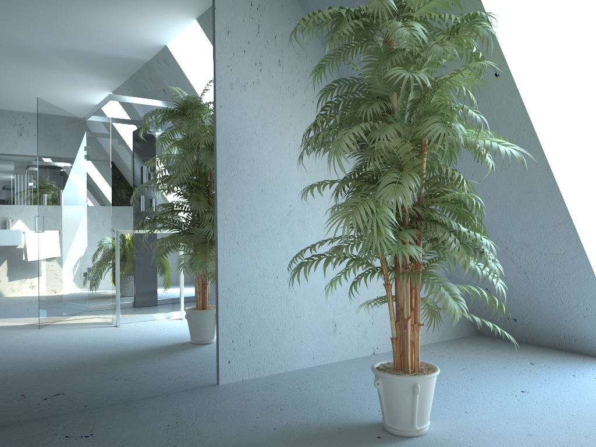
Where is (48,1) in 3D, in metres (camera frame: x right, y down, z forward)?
(-1.16, -1.03, 2.41)

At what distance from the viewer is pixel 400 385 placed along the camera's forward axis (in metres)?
2.07

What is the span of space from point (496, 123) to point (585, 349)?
1.70 meters

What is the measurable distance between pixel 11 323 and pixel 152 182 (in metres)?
0.92

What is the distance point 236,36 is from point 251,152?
66cm

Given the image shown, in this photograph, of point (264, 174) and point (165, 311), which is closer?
point (165, 311)

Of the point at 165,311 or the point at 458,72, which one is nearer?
the point at 458,72

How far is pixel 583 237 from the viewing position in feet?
9.41

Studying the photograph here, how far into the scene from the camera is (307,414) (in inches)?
93.5

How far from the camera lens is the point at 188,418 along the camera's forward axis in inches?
92.3

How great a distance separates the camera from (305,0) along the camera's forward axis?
3.13 meters

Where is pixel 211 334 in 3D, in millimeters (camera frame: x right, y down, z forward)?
(-475, 610, 2838)

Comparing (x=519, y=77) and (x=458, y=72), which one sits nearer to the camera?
(x=458, y=72)

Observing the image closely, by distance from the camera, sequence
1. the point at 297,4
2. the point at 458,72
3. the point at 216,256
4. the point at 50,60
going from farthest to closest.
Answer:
the point at 297,4 > the point at 216,256 > the point at 50,60 > the point at 458,72

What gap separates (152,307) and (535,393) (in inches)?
78.8

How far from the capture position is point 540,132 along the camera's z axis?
2.65 m

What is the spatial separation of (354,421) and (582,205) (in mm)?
1752

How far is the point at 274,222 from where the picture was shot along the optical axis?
306 centimetres

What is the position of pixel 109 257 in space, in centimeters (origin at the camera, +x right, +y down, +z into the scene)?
(-93, 17, 254)

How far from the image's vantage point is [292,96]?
3143 millimetres

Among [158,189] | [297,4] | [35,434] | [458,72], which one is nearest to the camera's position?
[458,72]

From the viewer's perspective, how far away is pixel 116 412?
7.95ft

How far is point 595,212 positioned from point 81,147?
9.16 feet
